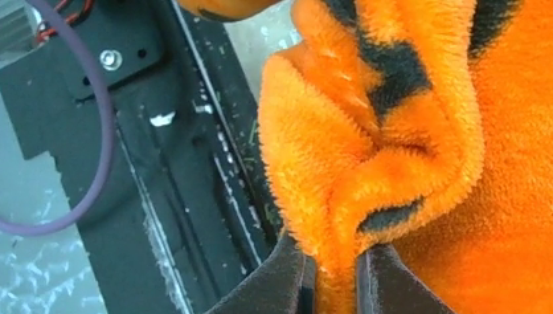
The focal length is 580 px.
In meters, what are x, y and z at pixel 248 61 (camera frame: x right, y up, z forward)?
(-0.017, 0.059, 0.365)

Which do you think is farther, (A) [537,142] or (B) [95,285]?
(B) [95,285]

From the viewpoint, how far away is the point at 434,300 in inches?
3.44

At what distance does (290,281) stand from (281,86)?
48 mm

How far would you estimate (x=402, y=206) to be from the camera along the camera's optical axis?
0.114 meters

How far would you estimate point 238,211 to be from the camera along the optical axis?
353mm

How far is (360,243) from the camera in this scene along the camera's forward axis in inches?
4.45

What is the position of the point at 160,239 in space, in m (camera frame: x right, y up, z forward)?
(-0.070, -0.050, 0.361)

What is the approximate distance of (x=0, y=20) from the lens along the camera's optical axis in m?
0.407

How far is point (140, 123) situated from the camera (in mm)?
375

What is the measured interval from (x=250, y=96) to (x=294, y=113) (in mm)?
239

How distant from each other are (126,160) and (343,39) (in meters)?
0.271

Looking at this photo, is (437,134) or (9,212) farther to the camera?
(9,212)

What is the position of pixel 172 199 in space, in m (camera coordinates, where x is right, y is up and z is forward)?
(-0.063, -0.026, 0.363)

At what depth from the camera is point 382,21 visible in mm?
117

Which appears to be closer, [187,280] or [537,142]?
[537,142]

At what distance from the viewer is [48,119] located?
0.388 meters

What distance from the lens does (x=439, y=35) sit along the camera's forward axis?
0.113m

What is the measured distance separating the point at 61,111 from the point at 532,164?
32.1 cm

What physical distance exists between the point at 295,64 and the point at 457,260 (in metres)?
0.063

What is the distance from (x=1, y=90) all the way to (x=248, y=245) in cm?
19.6
